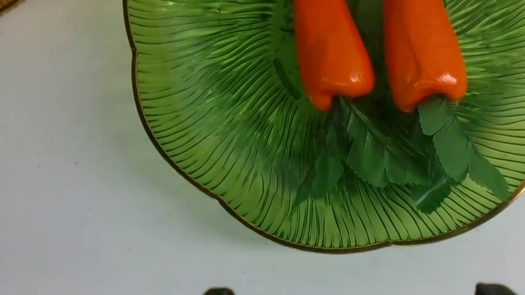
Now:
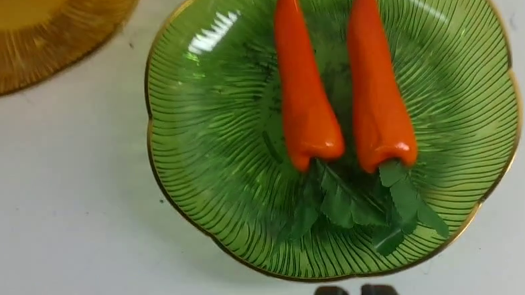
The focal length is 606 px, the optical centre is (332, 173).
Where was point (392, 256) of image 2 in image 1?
[437, 215]
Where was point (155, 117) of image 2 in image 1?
[139, 50]
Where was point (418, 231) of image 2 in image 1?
[468, 182]
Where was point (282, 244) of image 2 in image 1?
[304, 199]
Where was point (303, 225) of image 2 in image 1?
[326, 180]
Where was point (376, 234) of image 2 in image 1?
[417, 189]
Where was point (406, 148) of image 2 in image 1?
[452, 80]
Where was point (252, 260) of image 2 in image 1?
[266, 226]
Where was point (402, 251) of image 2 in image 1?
[450, 209]
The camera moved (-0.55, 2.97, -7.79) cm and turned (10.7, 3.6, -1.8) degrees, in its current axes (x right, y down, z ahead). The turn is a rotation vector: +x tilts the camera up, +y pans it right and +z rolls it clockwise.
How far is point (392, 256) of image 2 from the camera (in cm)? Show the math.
Same point in image 1: (437, 215)
Lens distortion: small
With the camera's turn undone = (437, 215) rotated by (-10.7, -3.6, 1.8) degrees = (398, 333)
Parallax in y = 333 - 256 = 77 px
Pixels from centre = 333 - 173 = 160 px
Depth = (focal length * move down - pixels from centre * move ahead) / parallax = (606 * 2.97 - 160 * (-7.79)) / 77 = (1799.82 - (-1246.4)) / 77 = 3046.22 / 77 = 39.6 cm
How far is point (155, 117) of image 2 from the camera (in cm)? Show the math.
Same point in image 1: (139, 50)
Lens distortion: small
With the camera's turn undone = (139, 50) rotated by (-10.7, -3.6, 1.8) degrees = (103, 157)
Parallax in x = 103 - 155 = -52 px
Pixels from centre = 103 - 332 = -229 px
Depth = (focal length * move right - pixels from centre * move ahead) / parallax = (606 * (-0.55) - (-229) * (-7.79)) / (-52) = (-333.3 - 1783.91) / (-52) = -2117.21 / (-52) = 40.7 cm
